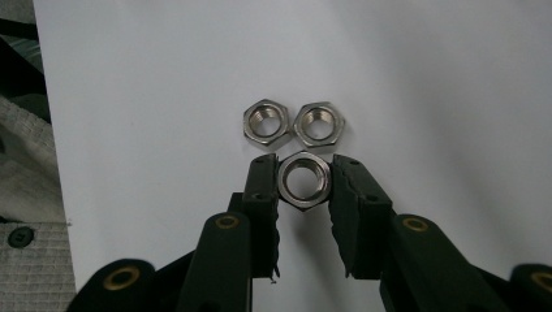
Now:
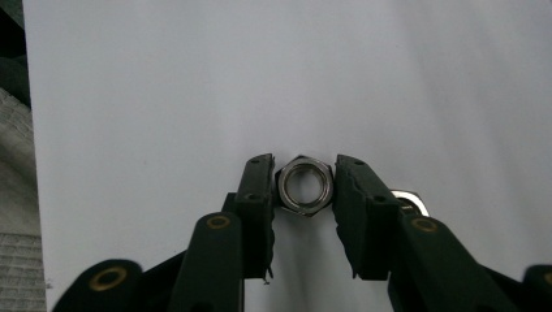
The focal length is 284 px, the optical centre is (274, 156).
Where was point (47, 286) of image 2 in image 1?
[67, 227]
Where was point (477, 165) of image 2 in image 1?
[395, 78]
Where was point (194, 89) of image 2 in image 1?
[164, 65]
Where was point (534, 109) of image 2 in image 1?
[438, 26]
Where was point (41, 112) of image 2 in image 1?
[55, 103]
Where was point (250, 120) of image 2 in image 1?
[208, 79]
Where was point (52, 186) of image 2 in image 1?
[66, 154]
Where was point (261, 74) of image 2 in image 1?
[213, 45]
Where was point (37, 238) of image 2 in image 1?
[66, 225]
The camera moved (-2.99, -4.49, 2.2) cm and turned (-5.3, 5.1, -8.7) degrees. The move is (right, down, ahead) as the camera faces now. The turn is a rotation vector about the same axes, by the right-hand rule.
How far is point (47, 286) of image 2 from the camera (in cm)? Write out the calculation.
In image 1: (67, 227)
Lens distortion: small
Corrected for the turn = (67, 227) rotated by (5.3, -5.1, 8.7) degrees = (22, 168)
Parallax in y = 168 - 286 = -118 px
Pixels from centre = 168 - 156 = 12 px
Depth = (focal length · move down - pixels from centre · move ahead) / parallax = (284 · (-4.49) - 12 · 2.2) / (-118) = (-1275.16 - 26.4) / (-118) = -1301.56 / (-118) = 11.0 cm
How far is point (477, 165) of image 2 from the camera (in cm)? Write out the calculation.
In image 1: (395, 78)
Lens distortion: small
Corrected for the turn = (395, 78) rotated by (5.3, -5.1, 8.7) degrees = (381, 70)
Parallax in x = 381 - 477 = -96 px
Pixels from centre = 381 - 274 = 107 px
Depth = (focal length · move right - pixels from centre · move ahead) / parallax = (284 · (-2.99) - 107 · 2.2) / (-96) = (-849.16 - 235.4) / (-96) = -1084.56 / (-96) = 11.3 cm
